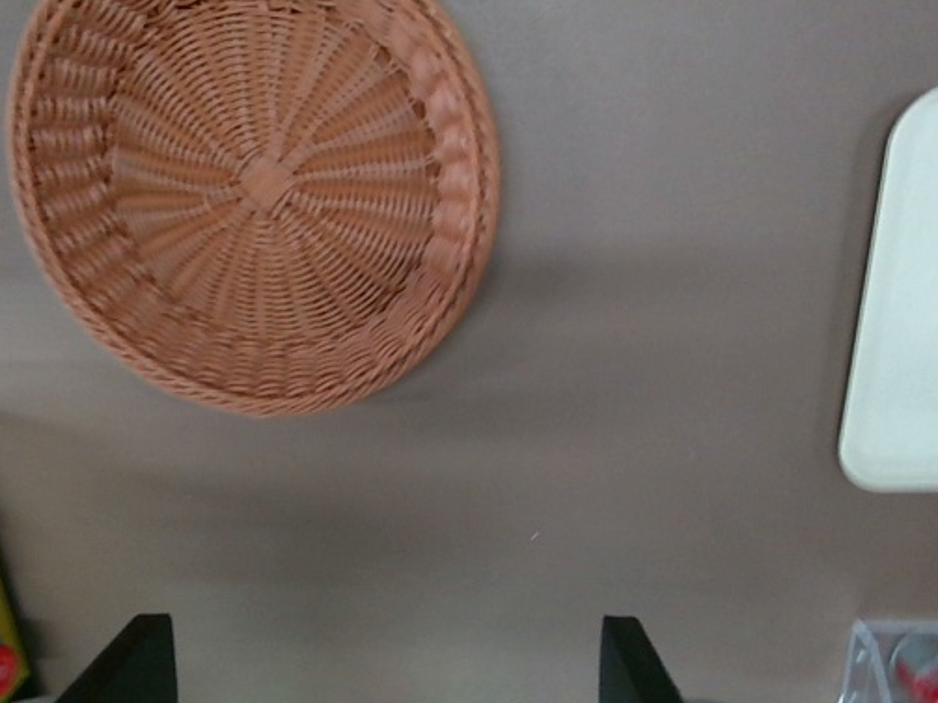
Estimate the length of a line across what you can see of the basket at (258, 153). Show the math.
Actual size ≈ 29.4 cm
Edge pixels: (12, 177), (498, 177)
Size in the image = 498 - 12 = 486 px
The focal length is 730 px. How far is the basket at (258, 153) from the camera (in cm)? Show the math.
Depth = focal length * actual size / size in the image = 730 * 29.4 / 486 = 44.2 cm
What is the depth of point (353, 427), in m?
0.542
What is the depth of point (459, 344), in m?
0.511
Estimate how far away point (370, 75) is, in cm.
44.0
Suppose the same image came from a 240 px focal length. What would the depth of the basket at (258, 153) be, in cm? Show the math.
Depth = focal length * actual size / size in the image = 240 * 29.4 / 486 = 14.5 cm
